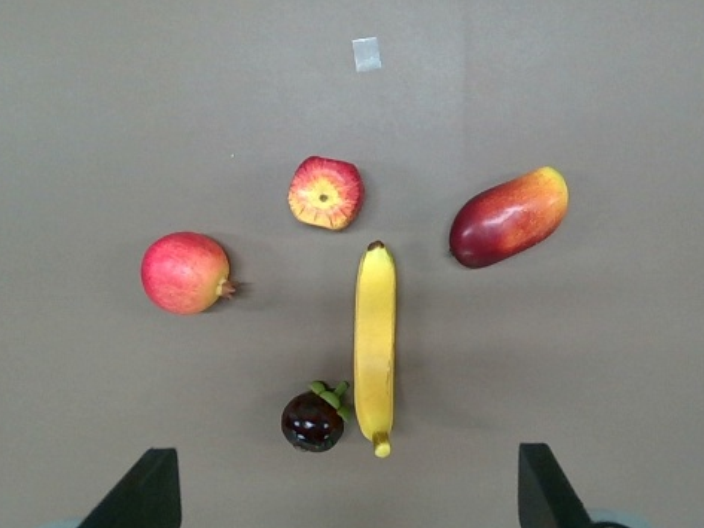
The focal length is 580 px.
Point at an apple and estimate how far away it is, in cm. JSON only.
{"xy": [325, 194], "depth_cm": 50.6}
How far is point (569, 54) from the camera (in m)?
0.540
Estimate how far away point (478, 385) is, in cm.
59.1
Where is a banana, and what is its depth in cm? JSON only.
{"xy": [377, 344], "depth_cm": 54.8}
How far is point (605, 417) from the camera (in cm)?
59.2
